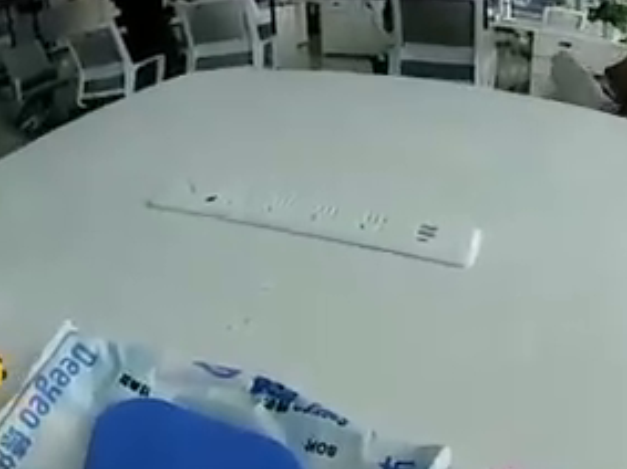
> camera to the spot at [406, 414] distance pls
8.5 in.
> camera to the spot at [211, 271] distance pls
13.1 in.
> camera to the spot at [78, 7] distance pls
178.2 in.
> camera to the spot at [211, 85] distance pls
36.2 in.
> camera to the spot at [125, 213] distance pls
16.8 in.
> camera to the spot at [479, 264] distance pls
12.7 in.
